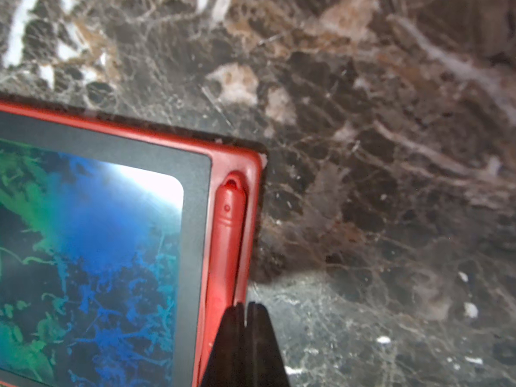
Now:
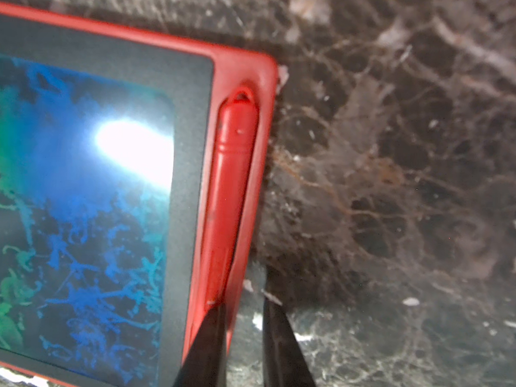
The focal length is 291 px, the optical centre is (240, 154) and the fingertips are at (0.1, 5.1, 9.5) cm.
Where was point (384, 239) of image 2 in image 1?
[355, 287]
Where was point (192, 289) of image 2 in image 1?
[199, 331]
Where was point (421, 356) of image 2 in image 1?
out of view
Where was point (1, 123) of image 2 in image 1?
[46, 198]
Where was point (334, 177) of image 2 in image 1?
[309, 237]
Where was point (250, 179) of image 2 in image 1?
[243, 244]
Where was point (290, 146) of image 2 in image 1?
[272, 213]
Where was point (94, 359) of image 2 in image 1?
out of view
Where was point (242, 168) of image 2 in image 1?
[236, 237]
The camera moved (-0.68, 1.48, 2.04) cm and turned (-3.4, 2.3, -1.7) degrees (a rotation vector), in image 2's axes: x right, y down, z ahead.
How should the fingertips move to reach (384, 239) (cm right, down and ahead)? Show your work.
In image 1: (355, 287)
Lens distortion: small
With the camera's turn undone = (355, 287) rotated by (3.4, -2.3, 1.7) degrees = (335, 268)
Parallax in x = 335 - 384 = -49 px
Pixels from centre = 335 - 240 = 95 px
Depth = (focal length * move right - pixels from centre * move ahead) / parallax = (291 * (-0.68) - 95 * 2.04) / (-49) = (-197.88 - 193.8) / (-49) = -391.68 / (-49) = 8.0 cm
Right of the camera = (x - centre x) * depth / focal length = (384 - 240) * 8.0 / 291 = 4.0 cm
Down from the camera = (y - centre y) * depth / focal length = (239 - 154) * 8.0 / 291 = 2.3 cm
Offset = (right, down, depth) - fingertips = (4.0, 2.3, 8.0) - (0.1, 5.1, 9.5) = (3.9, -2.8, -1.5) cm
Between the fingers? no
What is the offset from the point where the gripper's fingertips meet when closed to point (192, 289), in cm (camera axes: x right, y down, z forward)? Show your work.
In image 1: (199, 331)
Lens distortion: small, but non-square pixels can throw off triangulation
Depth ≈ 9.5 cm
Right of the camera ≈ -1.6 cm
Down from the camera ≈ 4.1 cm
Offset = (right, down, depth) - fingertips = (-1.6, 4.1, 9.5) - (0.1, 5.1, 9.5) = (-1.7, -1.0, 0.0) cm
Between the fingers? yes
